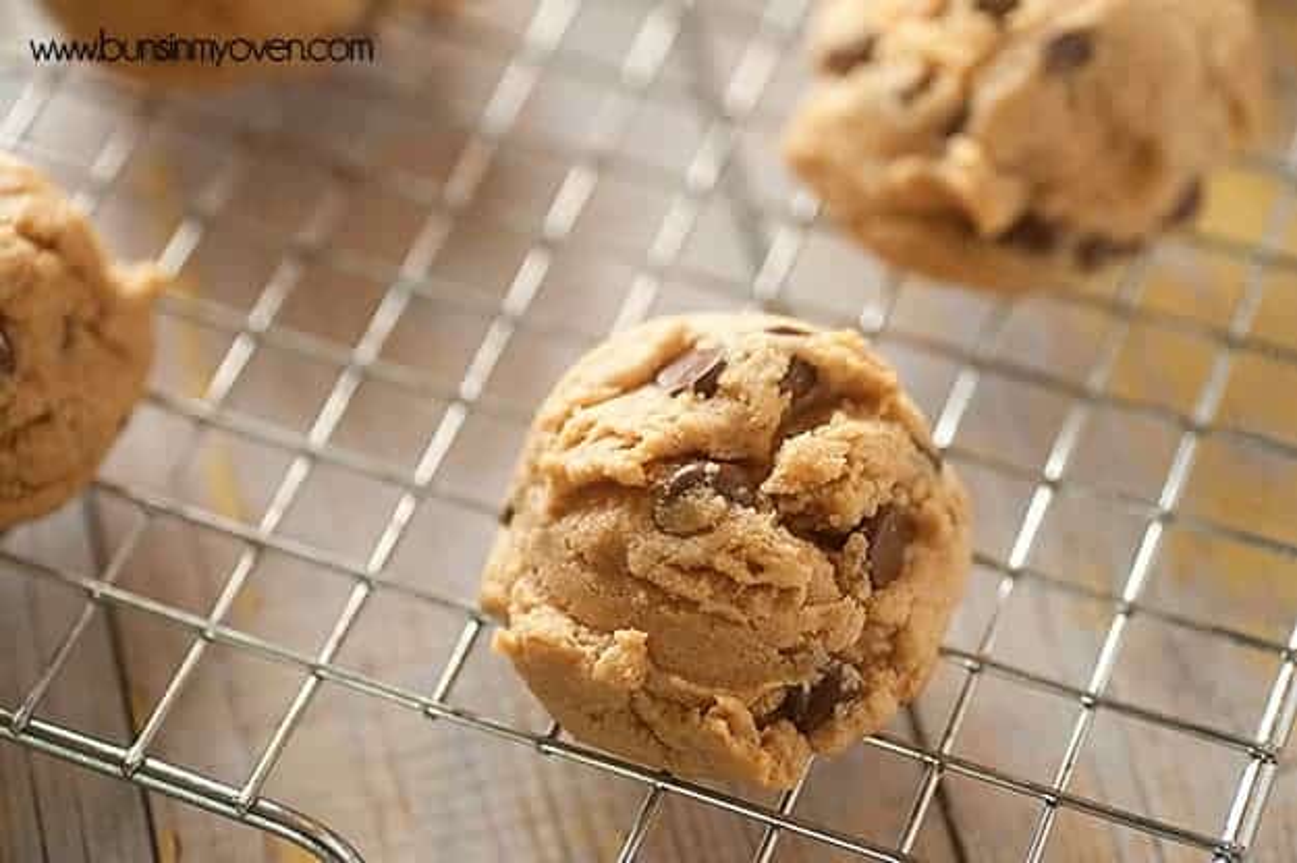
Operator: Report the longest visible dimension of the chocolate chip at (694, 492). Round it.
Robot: 0.01m.
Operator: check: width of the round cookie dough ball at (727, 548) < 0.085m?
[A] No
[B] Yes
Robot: [B] Yes
